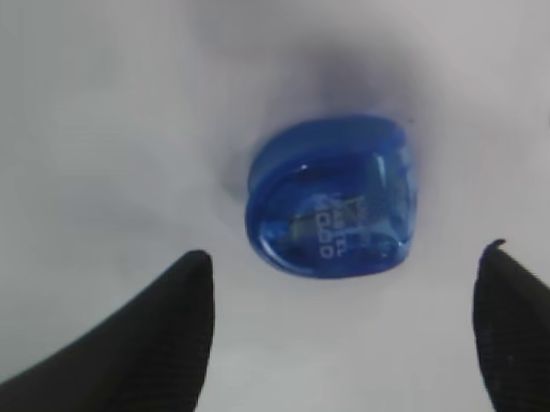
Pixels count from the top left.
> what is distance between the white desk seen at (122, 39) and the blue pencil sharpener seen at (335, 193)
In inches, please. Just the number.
2.2
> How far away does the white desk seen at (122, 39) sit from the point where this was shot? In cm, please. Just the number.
11.4
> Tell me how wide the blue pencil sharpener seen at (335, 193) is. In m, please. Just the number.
0.038
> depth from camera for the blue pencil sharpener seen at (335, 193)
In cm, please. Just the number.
11.4
